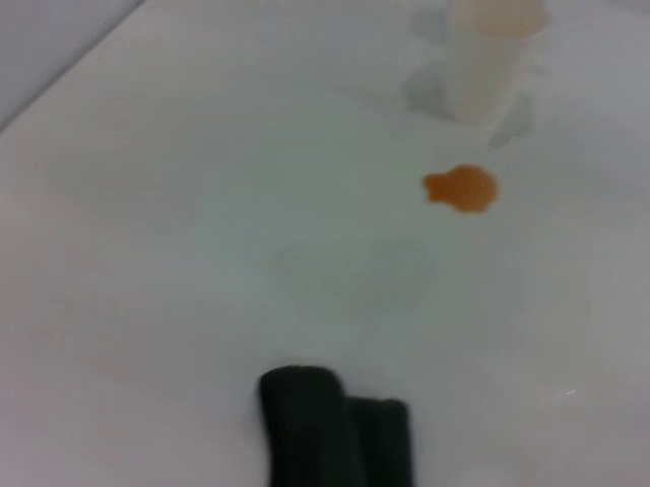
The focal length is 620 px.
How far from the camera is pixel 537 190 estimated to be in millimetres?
444

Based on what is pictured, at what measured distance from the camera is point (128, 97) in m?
0.501

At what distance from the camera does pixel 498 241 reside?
412mm

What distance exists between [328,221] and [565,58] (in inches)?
11.39

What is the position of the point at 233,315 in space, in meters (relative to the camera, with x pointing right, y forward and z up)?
(-0.051, 0.371, -0.041)

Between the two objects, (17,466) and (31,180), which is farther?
(31,180)

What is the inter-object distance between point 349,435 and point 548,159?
0.271 metres

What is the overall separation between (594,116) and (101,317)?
401 millimetres

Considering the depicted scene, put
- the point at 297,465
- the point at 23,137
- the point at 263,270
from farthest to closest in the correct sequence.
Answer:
1. the point at 23,137
2. the point at 263,270
3. the point at 297,465

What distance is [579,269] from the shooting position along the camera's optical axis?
0.399 meters

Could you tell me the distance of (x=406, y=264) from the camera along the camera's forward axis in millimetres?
399

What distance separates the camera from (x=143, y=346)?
356 mm

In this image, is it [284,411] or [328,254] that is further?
[328,254]

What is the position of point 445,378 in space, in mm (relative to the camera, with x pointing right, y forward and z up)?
(71, 347, -74)

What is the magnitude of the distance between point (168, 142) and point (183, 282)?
0.134 metres

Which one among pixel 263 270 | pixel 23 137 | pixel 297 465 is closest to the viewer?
pixel 297 465

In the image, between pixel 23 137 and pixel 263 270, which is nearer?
pixel 263 270

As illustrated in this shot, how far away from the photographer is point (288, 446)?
0.310m

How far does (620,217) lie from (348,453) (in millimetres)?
258

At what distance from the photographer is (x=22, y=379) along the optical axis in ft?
1.119

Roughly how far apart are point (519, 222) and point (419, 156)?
0.293 feet

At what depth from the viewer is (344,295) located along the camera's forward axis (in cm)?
38.2

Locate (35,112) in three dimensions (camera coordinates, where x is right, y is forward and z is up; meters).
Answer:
(-0.220, 0.485, 0.105)
